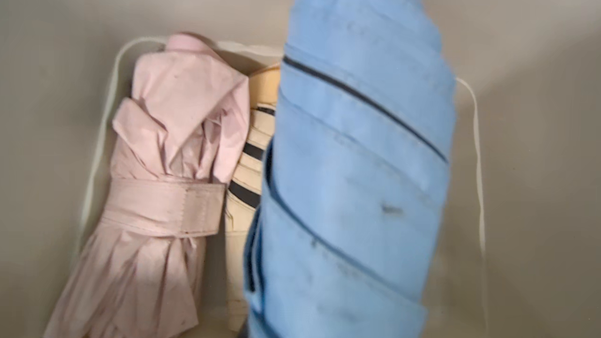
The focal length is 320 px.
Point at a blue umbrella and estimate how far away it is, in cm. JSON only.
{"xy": [358, 96], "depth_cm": 6.5}
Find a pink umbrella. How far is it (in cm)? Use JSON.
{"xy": [129, 300], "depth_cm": 17.7}
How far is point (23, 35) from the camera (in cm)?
14.0
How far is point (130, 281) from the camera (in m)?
0.179
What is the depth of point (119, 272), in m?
0.178
